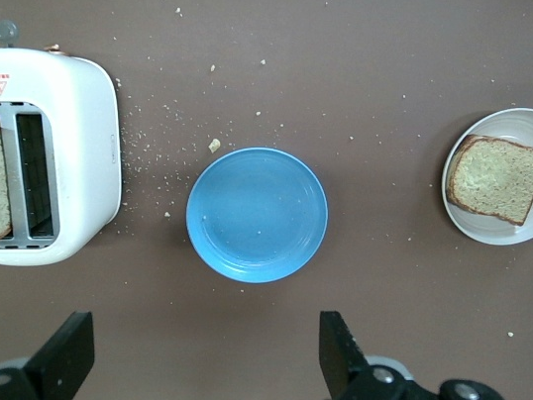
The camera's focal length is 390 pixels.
end effector line-up move for the toaster seen at (71, 140) ... 0.148m to the left, 0.077m up.
fingertip advance needed to reach the toaster seen at (71, 140) ... 0.220m.
gripper advance to level with the blue plate seen at (257, 215) ... 0.390m.
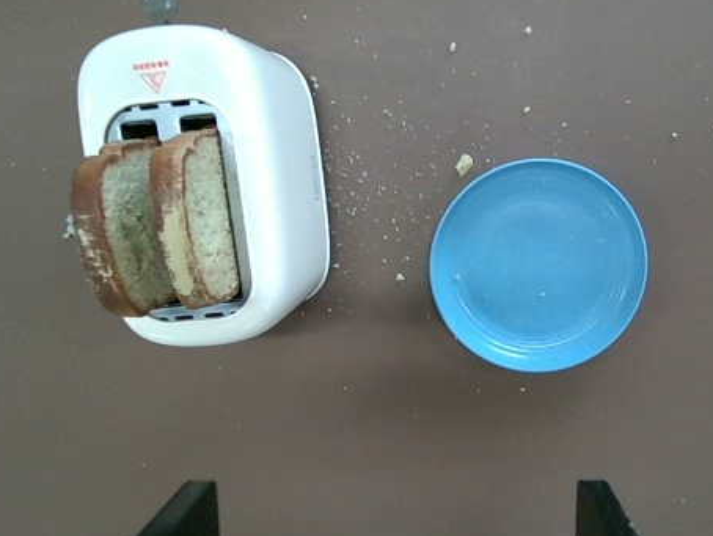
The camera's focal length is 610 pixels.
end effector line-up move for the blue plate seen at (536, 266) ... 0.102m to the right, 0.023m up.
fingertip advance needed to reach the blue plate seen at (536, 266) ... 0.412m.
gripper advance to level with the white toaster seen at (283, 146) ... 0.290m.
